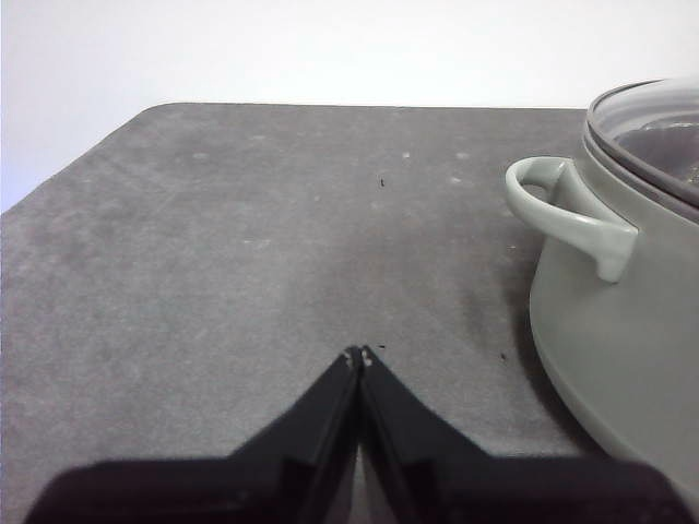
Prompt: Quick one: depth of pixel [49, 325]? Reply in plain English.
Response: Pixel [49, 325] has a depth from the camera of 324 mm.

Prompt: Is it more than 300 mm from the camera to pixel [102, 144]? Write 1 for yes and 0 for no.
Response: 1

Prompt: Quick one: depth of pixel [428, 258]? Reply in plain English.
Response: The range from the camera to pixel [428, 258] is 396 mm.

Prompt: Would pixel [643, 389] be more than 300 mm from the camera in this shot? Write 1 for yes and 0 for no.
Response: 0

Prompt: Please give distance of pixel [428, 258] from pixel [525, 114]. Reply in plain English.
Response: The vector from pixel [428, 258] to pixel [525, 114] has a length of 429 mm.

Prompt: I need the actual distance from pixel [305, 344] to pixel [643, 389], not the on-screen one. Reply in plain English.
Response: The vector from pixel [305, 344] to pixel [643, 389] has a length of 186 mm.

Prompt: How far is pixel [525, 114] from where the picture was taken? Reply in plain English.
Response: Along the camera's viewing axis, pixel [525, 114] is 719 mm out.

